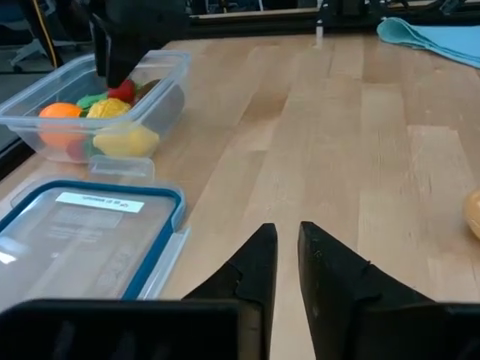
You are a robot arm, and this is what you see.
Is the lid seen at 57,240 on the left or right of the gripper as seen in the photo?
It's left for the lid seen at 57,240.
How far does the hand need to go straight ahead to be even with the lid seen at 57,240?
Approximately 14.4 cm.
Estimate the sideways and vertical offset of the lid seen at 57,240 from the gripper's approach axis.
You'd move 18.3 cm left and 8.4 cm down.
